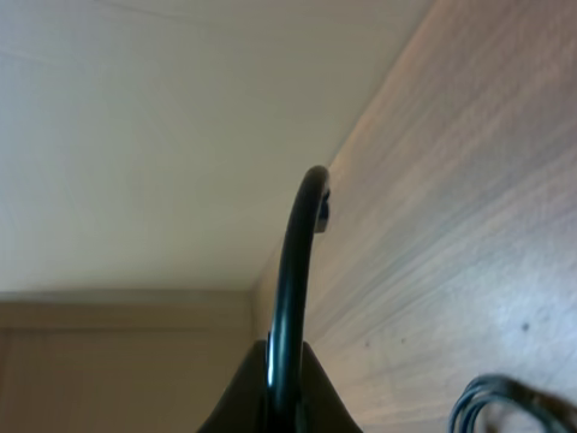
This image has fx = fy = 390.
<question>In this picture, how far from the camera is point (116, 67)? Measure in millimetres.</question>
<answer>The camera is 454 millimetres from point (116, 67).</answer>
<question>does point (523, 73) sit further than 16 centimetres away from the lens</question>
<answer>yes</answer>
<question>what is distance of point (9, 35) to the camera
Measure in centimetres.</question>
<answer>It's about 41.0 centimetres away.</answer>
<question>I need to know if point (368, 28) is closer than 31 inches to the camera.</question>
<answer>yes</answer>
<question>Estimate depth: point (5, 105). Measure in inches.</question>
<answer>Around 19.2 inches.</answer>
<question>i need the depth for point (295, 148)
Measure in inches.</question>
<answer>24.0 inches, roughly.</answer>
